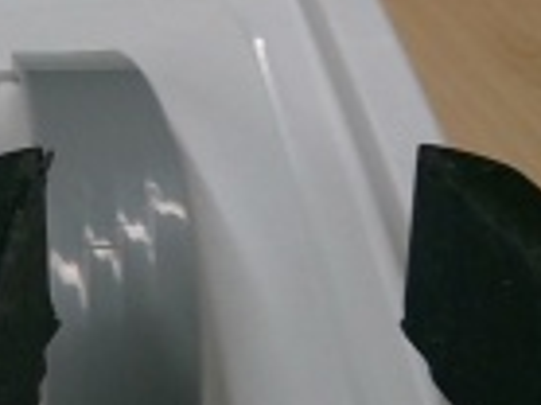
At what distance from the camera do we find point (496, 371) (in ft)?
0.28

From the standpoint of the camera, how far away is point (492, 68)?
0.39 metres

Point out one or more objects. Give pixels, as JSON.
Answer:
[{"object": "handle", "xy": [114, 192]}]

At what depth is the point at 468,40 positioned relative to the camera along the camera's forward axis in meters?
0.40

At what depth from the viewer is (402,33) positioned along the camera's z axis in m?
0.40

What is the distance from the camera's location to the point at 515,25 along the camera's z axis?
406 millimetres

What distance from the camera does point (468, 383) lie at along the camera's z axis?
0.298ft

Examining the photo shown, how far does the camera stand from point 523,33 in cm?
40.4
